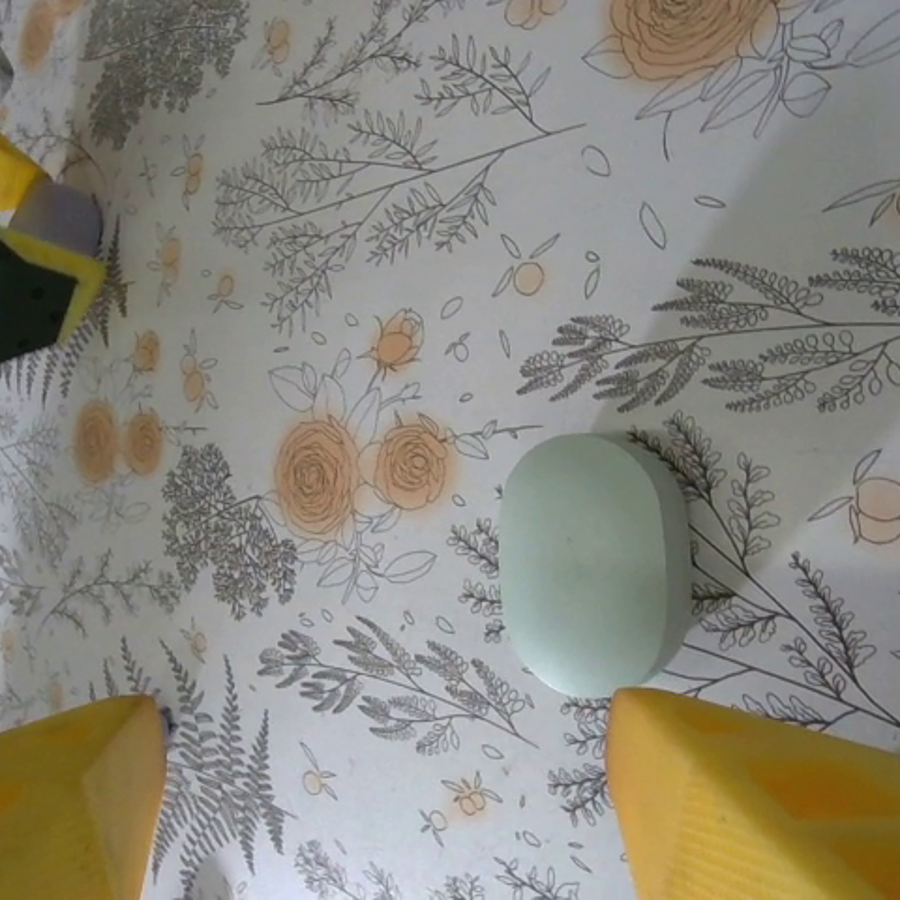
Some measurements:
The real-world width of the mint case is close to 4.3 cm.
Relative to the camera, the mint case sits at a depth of 15.9 cm.
